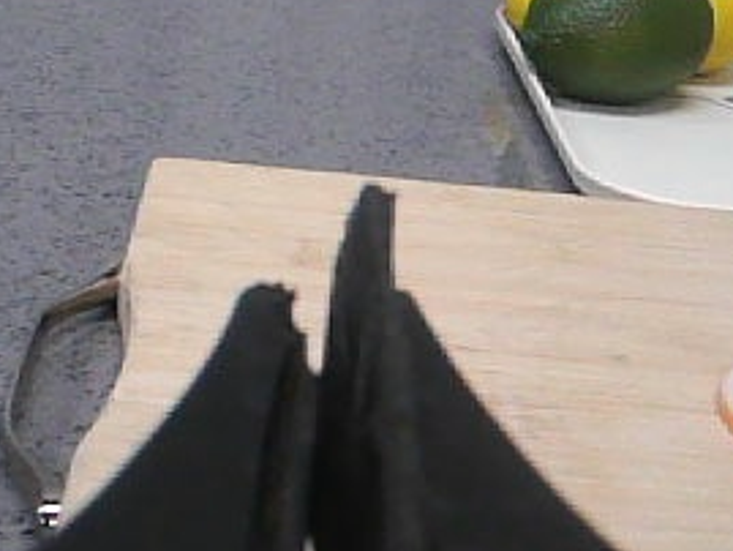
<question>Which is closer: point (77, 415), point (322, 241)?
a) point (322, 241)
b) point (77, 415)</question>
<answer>b</answer>
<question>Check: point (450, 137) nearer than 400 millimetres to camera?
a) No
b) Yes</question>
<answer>a</answer>
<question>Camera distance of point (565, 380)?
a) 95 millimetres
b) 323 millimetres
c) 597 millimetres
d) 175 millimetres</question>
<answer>b</answer>
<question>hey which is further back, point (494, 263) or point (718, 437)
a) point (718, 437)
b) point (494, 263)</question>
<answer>b</answer>
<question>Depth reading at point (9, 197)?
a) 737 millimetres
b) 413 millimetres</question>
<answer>b</answer>
